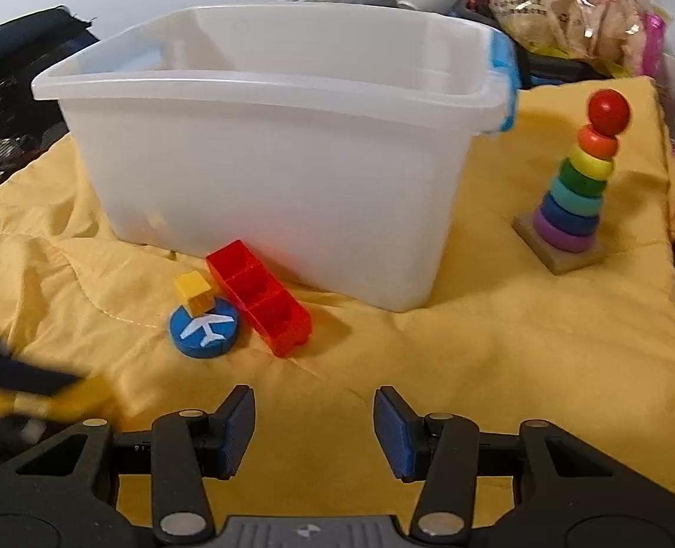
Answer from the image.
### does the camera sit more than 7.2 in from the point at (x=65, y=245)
Yes.

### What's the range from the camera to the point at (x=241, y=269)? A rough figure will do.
It's 23 cm away.

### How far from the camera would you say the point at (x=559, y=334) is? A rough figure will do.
About 22 cm.

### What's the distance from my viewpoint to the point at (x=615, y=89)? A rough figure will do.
Somewhere near 32 cm.

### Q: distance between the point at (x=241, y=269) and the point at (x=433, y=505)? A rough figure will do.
Around 19 cm, point to point.

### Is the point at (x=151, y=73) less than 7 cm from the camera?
No.

